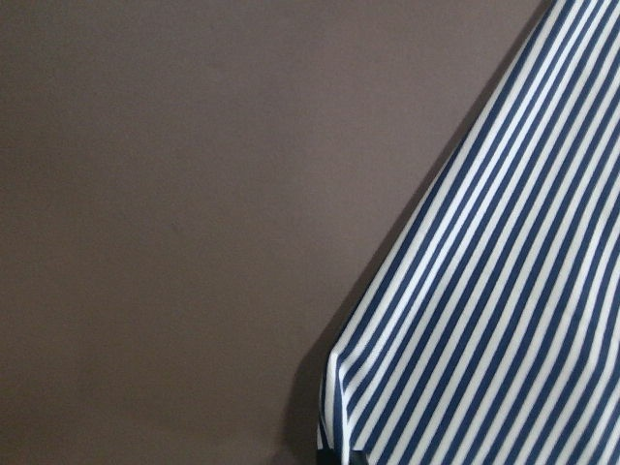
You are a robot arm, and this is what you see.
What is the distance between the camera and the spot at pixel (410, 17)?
~0.183 m
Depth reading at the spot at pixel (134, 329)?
~0.165 m
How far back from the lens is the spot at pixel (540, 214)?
~0.175 m
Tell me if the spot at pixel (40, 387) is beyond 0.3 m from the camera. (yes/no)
No
